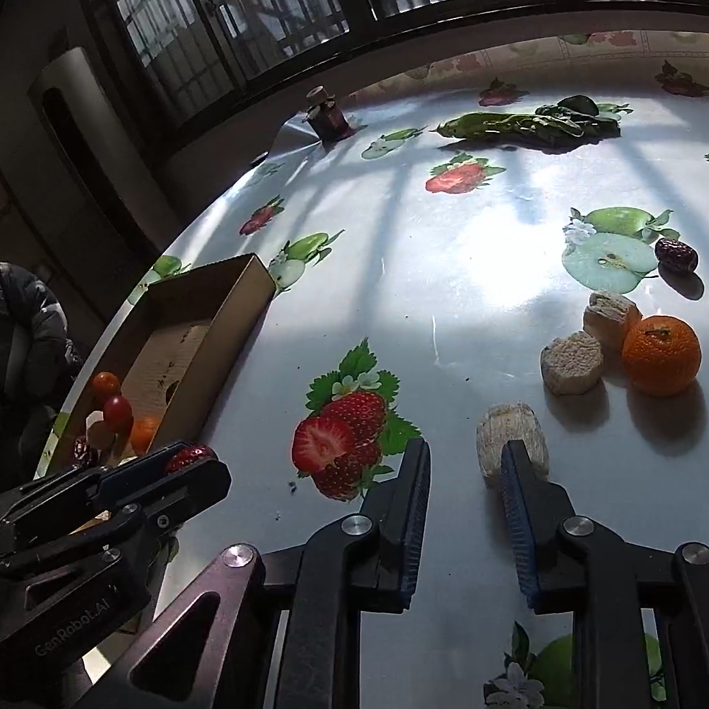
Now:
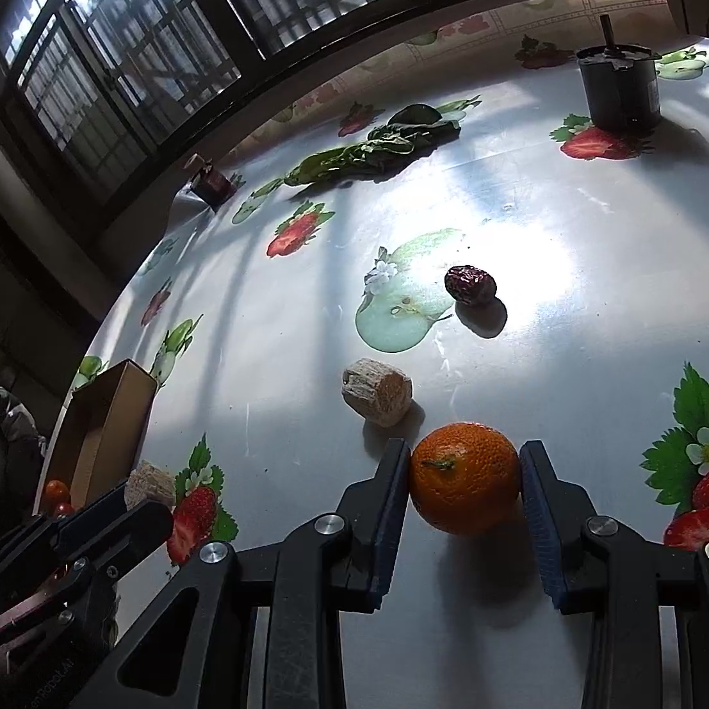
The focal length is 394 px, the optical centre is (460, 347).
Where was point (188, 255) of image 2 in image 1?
[303, 179]
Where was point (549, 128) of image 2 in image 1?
[702, 151]
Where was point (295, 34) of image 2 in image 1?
[412, 2]
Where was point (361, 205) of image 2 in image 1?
[537, 168]
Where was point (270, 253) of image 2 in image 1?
[430, 189]
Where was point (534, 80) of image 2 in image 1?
[677, 104]
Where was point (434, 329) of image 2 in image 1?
[643, 283]
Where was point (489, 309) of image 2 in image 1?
[690, 278]
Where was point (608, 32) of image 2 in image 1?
out of view
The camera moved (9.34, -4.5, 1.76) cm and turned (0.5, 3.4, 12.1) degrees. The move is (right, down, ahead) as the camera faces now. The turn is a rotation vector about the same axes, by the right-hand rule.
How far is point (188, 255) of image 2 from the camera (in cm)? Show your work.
Match in image 1: (303, 179)
Lens distortion: too large to triangulate
Depth by eye ≈ 44.0 cm
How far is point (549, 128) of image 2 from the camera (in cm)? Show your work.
Match in image 1: (702, 151)
Lens distortion: too large to triangulate
Depth by eye ≈ 27.5 cm
